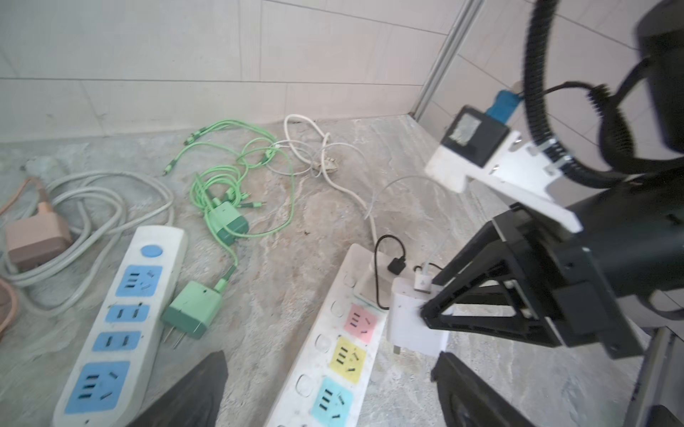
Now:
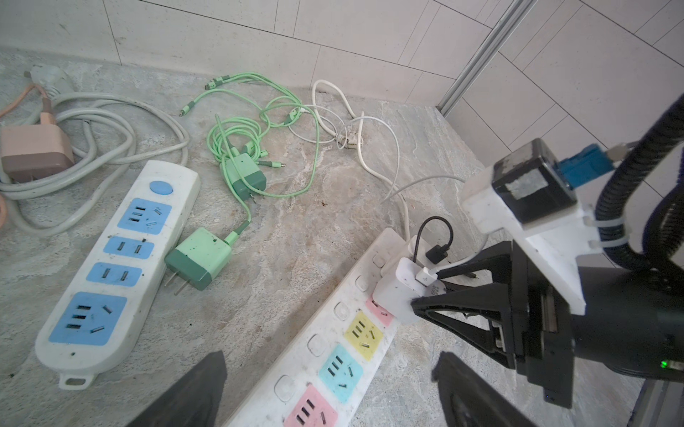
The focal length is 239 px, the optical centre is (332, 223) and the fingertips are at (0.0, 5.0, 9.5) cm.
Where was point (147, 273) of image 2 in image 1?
[146, 334]
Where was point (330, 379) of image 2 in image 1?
[323, 414]
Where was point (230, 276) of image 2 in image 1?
[224, 320]
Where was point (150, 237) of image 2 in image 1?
[146, 299]
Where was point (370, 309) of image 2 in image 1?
[349, 332]
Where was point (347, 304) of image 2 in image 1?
[326, 334]
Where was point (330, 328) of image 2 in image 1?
[315, 364]
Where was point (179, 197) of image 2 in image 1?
[169, 256]
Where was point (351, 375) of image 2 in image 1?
[343, 404]
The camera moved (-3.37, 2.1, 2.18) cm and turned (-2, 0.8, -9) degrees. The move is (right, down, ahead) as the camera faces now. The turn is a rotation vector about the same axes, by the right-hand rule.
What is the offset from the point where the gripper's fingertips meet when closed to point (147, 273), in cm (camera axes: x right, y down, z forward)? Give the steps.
Same point in image 1: (146, 334)
Lens distortion: small, but non-square pixels can throw off triangulation
Estimated depth: about 20.1 cm
Right of the camera: about -15.5 cm
Down from the camera: about 3.9 cm
Offset = (right, down, depth) - fingertips = (-15.5, 3.9, 20.1) - (0.0, 5.0, 9.5) = (-15.5, -1.1, 10.6) cm
Would the fingertips close on that exact spot? no
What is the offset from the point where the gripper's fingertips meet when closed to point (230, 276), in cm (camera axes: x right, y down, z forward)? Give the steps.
Same point in image 1: (224, 320)
Lens distortion: small
Without the rotation = (224, 320) rotated by (2, -0.8, 9) degrees = (208, 293)
Shift in x = 208 - 230 = -22 px
Pixels from centre = 208 - 332 = -124 px
Depth = (focal length * move right - pixels from centre * move ahead) / shift = (239 * (-3.37) - (-124) * 2.18) / (-22) = (-805.43 - (-270.32)) / (-22) = -535.11 / (-22) = 24.3 cm
Right of the camera: about -10.3 cm
Down from the camera: about 5.0 cm
Offset = (right, down, depth) - fingertips = (-10.3, 5.0, 24.3) - (0.0, 5.0, 9.5) = (-10.3, 0.0, 14.8) cm
Would the fingertips close on that exact spot? no
